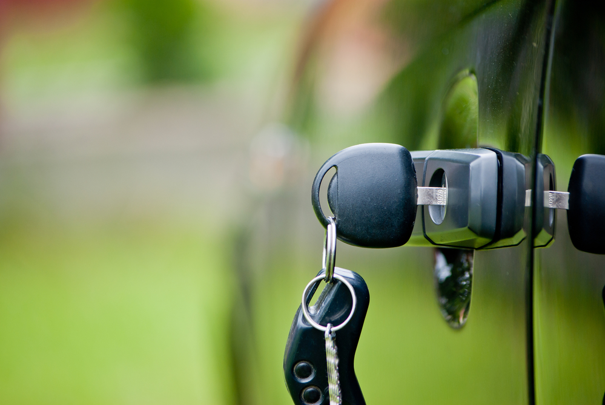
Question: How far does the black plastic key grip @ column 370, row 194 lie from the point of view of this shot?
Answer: About 22 centimeters.

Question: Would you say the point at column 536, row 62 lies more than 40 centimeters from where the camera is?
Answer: No

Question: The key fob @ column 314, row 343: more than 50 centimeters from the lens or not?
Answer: No

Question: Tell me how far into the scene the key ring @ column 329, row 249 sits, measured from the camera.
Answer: About 22 centimeters from the camera.

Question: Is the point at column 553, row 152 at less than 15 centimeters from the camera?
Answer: No

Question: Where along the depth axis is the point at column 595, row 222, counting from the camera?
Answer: Approximately 24 centimeters.

